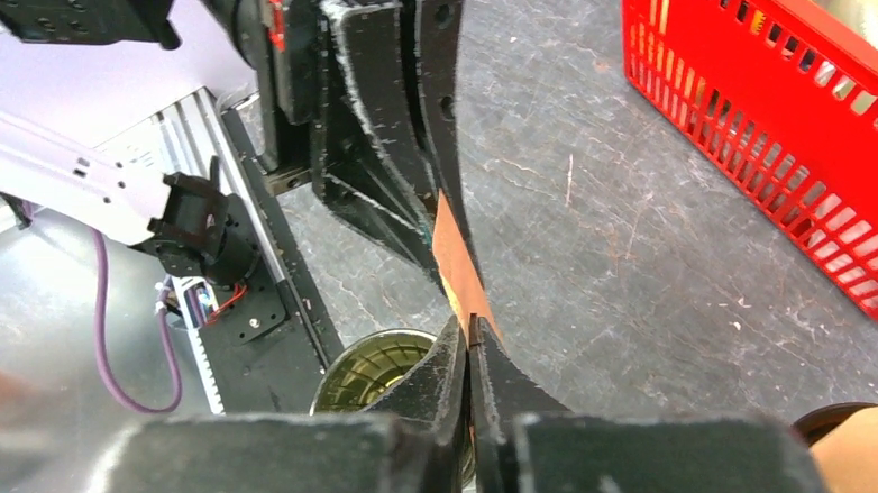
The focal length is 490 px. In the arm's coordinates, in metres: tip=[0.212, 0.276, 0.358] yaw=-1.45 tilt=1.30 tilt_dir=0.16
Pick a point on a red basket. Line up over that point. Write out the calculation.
Red basket: at (771, 85)
Going straight down, the gripper lands at: (526, 431)
Offset right in the image ≈ 0.214 m
Offset up in the image ≈ 0.236 m
Image right, in the arm's axes = (cos(yaw), sin(yaw)) = (cos(-1.45), sin(-1.45)) = (0.121, -0.993)
Image up, in the arm's axes = (-sin(yaw), cos(yaw)) = (0.993, 0.121)
Move = offset right · image right + offset up · image up = 0.214 · (0.121, -0.993) + 0.236 · (0.993, 0.121) = (0.260, -0.184) m
New position = tip + move = (0.212, 0.276) + (0.260, -0.184) = (0.472, 0.092) m
Length of the move = √(0.260² + (-0.184)²) = 0.319 m
Lined up already (within 0.02 m)? 0.319 ≥ 0.02, so no
